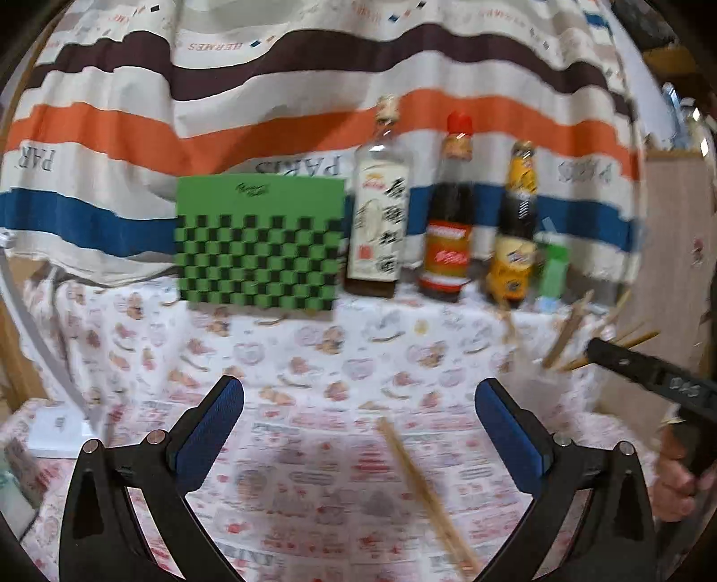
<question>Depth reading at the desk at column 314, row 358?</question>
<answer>Around 32.0 cm</answer>
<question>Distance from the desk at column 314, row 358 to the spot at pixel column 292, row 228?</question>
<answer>Around 15.6 cm</answer>
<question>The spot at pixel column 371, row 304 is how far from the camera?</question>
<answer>Around 31.5 cm</answer>
